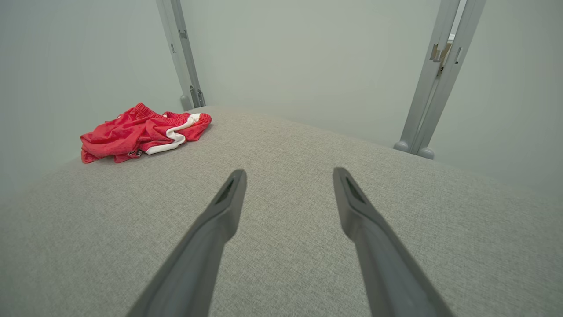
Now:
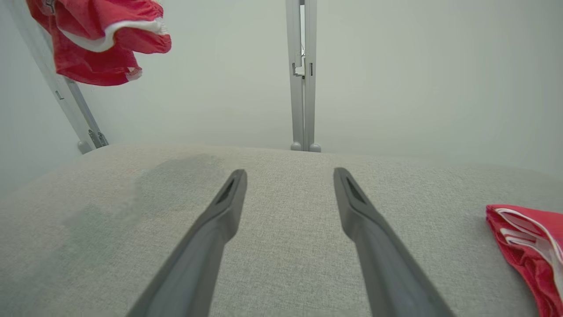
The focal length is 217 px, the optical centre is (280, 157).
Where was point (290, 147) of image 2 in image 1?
[394, 145]
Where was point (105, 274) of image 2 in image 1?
hidden
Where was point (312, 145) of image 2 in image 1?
[423, 149]
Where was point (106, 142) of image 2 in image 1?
[203, 101]
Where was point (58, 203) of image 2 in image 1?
[167, 157]
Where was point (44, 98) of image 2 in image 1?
[160, 49]
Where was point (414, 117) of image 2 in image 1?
out of view
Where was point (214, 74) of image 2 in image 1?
[327, 46]
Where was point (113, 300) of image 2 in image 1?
[221, 300]
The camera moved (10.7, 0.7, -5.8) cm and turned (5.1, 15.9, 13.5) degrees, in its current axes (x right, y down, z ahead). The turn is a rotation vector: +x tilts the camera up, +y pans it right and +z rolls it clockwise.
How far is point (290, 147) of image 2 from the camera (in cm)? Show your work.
Same point in image 1: (394, 145)
Lens distortion: small
Without the rotation = (394, 145) rotated by (-5.1, -15.9, -13.5) degrees = (322, 147)
Shift in x = 322 − 290 = 32 px
Pixels from centre = 322 − 280 = 42 px
Depth = (focal length × move right − pixels from centre × move ahead) / shift = (217 × 10.7 − 42 × (-5.8)) / 32 = (2321.9 − (-243.6)) / 32 = 2565.5 / 32 = 80.2 cm
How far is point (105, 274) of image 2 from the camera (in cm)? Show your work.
Same point in image 1: hidden, so can't triangulate
Estimated depth ≈ 24.1 cm
